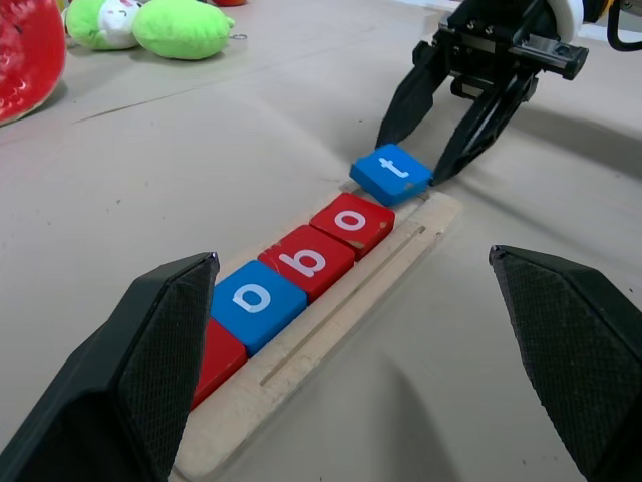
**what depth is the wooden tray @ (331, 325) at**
roughly 14.5 centimeters

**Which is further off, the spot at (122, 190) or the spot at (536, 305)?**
the spot at (122, 190)

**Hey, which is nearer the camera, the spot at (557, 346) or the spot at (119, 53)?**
the spot at (557, 346)

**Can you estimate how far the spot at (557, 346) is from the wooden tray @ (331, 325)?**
roughly 8.2 centimeters

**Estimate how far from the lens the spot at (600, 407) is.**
roughly 6.4 centimeters

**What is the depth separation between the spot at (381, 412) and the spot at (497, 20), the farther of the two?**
roughly 7.5 centimeters

